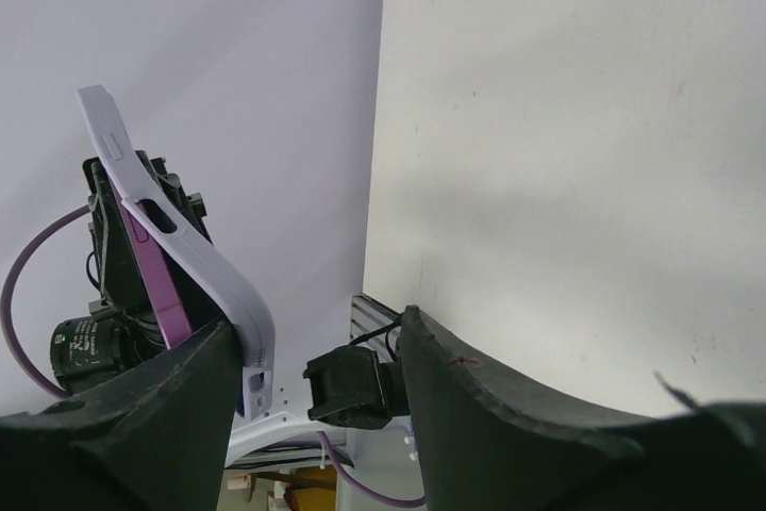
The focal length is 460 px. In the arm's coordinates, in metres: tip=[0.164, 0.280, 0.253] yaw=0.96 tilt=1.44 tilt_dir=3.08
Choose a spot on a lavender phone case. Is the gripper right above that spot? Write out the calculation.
Lavender phone case: pixel (196, 251)
Spot straight below the gripper: right of the image
Error right in the image ≈ 0.009 m (measured in the arm's xy plane; from this camera angle, the point appears left of the landing spot)
Error up in the image ≈ 0.019 m
Image right, in the arm's axes = (cos(yaw), sin(yaw)) = (cos(0.96), sin(0.96)) = (0.574, 0.819)
Image up, in the arm's axes = (-sin(yaw), cos(yaw)) = (-0.819, 0.574)
Move = error right × image right + error up × image up = 0.009 × (0.574, 0.819) + 0.019 × (-0.819, 0.574) = (-0.010, 0.018) m
Target = tip + move = (0.164, 0.280) + (-0.010, 0.018) = (0.154, 0.298) m
Length of the move = √((-0.010)² + 0.018²) = 0.021 m
Lined up (within 0.02 m)? 0.021 ≥ 0.02, so no
